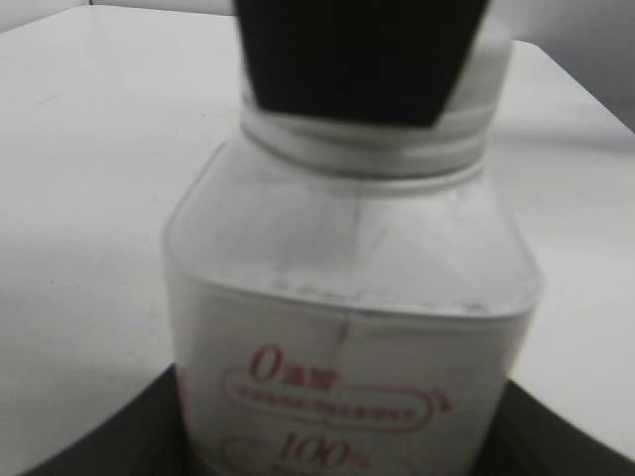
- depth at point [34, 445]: 14.6 centimeters.
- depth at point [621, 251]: 25.0 centimeters.
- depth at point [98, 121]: 34.3 centimeters.
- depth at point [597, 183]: 31.0 centimeters.
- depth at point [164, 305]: 19.8 centimeters.
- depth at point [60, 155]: 29.8 centimeters.
